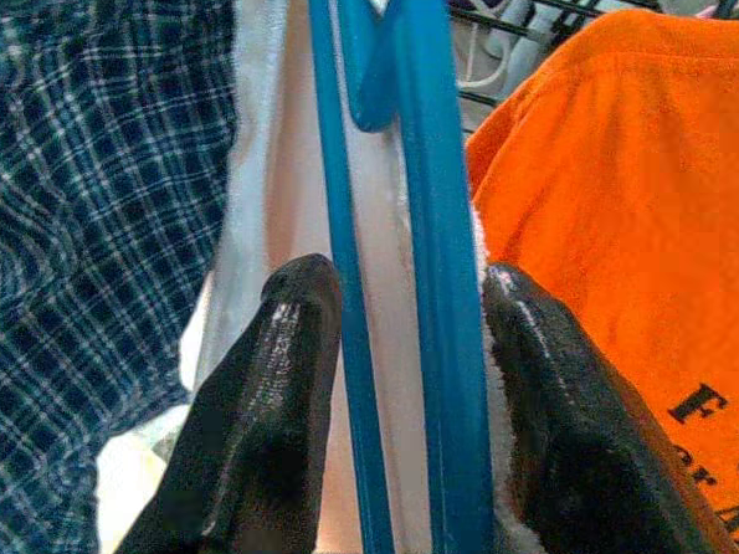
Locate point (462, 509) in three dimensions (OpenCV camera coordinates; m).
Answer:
(0.014, 0.034, 0.075)

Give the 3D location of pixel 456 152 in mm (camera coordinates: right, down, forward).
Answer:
(13, -19, 76)

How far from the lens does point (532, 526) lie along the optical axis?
0.07m

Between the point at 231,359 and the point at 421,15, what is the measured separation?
6.0cm

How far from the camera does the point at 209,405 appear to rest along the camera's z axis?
66 mm

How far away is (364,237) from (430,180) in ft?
0.18

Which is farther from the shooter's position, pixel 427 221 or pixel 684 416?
pixel 684 416

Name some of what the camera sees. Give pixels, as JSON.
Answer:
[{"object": "blue hanger", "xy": [430, 222]}]

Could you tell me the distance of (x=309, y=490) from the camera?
66 mm

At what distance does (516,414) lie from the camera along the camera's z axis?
0.246 ft

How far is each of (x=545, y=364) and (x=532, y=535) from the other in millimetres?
24

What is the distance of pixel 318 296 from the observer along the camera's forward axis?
0.08 m

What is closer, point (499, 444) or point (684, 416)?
point (499, 444)

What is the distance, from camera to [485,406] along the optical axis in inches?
2.93

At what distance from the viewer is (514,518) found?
73mm

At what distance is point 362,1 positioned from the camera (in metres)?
0.11

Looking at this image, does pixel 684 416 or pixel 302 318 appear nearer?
pixel 302 318
